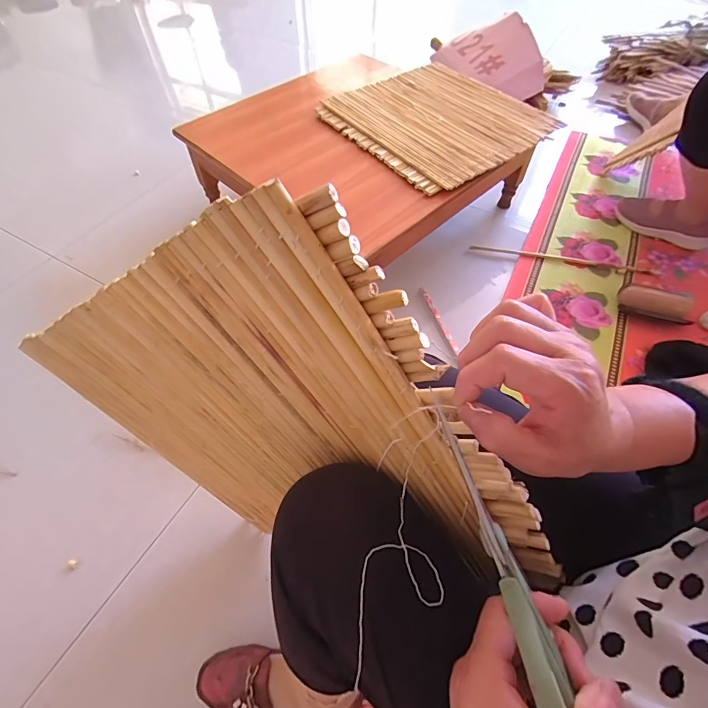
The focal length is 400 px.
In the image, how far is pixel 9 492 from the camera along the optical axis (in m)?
0.756

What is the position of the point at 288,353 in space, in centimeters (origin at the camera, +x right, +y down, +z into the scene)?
(-4.5, -0.1, 27.2)

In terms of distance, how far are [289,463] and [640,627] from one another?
307 mm

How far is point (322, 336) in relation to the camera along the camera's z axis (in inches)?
9.72

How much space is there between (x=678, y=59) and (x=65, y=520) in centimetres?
245.0

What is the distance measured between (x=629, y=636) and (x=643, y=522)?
0.768 feet

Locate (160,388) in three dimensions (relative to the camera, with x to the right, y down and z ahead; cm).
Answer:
(-20.0, 3.6, 40.9)

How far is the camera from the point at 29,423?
2.680ft

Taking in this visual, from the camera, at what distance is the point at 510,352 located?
211 mm

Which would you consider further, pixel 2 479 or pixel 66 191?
pixel 66 191

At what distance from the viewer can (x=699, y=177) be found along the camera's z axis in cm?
97.6

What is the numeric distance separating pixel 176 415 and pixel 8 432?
0.622 meters

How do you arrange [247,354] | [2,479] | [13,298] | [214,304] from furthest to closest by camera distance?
[13,298]
[2,479]
[247,354]
[214,304]

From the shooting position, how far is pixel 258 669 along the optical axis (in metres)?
0.555

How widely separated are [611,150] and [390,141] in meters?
0.870

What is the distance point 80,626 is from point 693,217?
1639 millimetres

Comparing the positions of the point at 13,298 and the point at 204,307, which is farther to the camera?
the point at 13,298

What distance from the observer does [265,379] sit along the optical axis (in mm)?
312

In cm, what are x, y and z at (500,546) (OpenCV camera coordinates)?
(8.2, 10.8, 22.2)

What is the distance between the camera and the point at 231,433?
419 mm

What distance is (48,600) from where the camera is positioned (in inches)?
26.21

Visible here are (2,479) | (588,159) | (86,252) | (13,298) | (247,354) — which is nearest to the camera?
(247,354)
